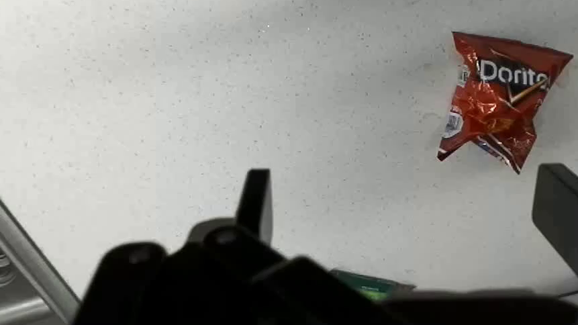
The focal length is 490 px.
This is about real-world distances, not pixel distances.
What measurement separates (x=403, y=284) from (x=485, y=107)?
301 mm

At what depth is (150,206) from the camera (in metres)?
0.624

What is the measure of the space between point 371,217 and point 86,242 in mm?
370

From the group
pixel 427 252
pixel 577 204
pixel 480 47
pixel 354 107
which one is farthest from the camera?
pixel 427 252

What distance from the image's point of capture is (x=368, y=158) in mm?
576

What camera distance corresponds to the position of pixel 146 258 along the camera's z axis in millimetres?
110

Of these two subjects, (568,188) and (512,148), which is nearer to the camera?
(568,188)

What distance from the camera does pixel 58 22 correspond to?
1.676 feet

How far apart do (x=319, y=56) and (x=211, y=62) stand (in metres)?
0.116

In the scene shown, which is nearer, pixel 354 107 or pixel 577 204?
pixel 577 204

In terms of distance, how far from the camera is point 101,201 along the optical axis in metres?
0.624

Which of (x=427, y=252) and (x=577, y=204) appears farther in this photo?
(x=427, y=252)

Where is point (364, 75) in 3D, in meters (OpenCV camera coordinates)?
(0.082, -0.094, 0.525)

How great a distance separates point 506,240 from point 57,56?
57.9 cm

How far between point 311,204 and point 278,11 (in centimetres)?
24.0

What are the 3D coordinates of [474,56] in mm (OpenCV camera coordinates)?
(182, -103, 469)

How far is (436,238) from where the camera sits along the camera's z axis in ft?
2.082

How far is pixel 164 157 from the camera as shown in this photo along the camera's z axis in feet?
1.930

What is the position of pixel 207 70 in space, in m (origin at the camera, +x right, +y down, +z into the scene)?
(-0.087, -0.099, 0.531)

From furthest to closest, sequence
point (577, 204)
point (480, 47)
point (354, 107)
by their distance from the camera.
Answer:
point (354, 107)
point (480, 47)
point (577, 204)

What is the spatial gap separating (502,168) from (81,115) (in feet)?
1.616

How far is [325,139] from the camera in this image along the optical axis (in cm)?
56.6

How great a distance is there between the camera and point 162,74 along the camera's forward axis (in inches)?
21.09
